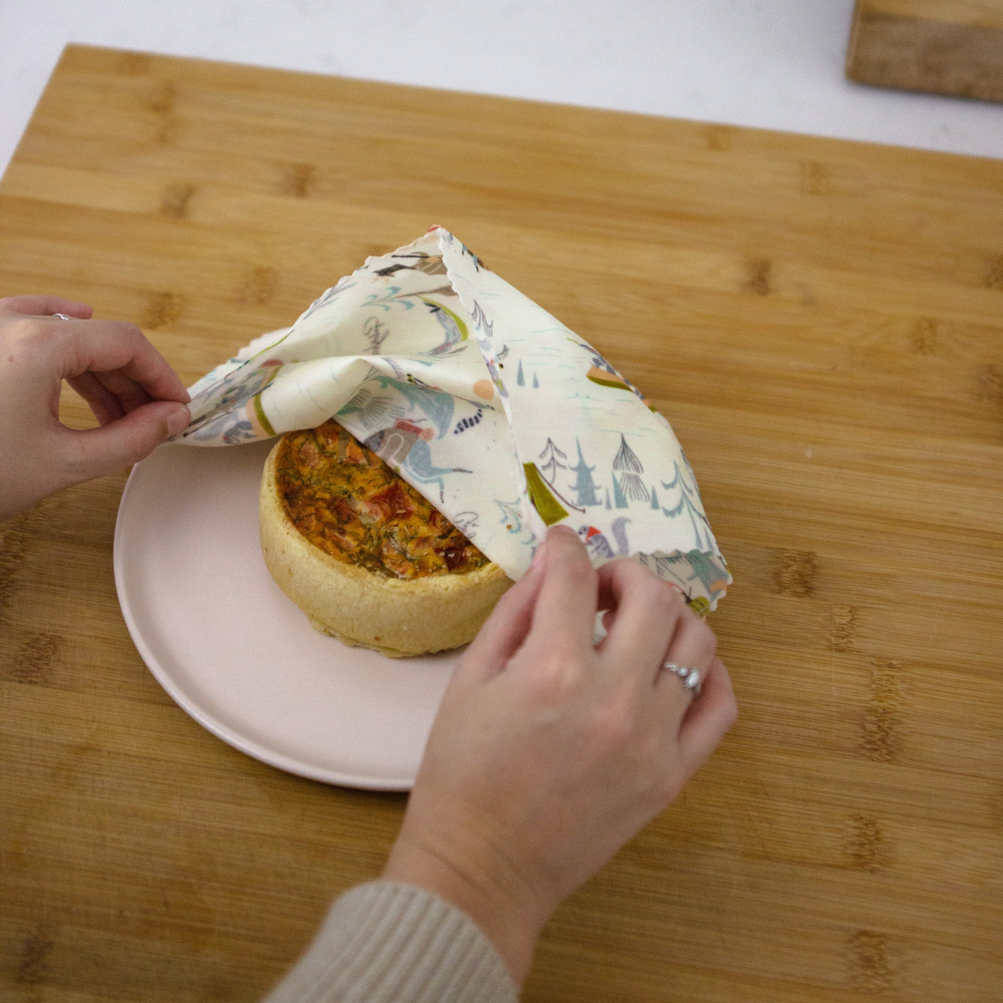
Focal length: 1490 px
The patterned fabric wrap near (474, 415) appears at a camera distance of 57.6 cm.
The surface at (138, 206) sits 72.5 cm from the camera.
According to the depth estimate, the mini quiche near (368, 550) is 56.7 cm from the camera.
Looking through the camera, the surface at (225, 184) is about 74.0 cm away.
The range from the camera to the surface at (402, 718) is 56.4 cm.
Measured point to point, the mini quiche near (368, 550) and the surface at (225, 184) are 26.2 cm apart.
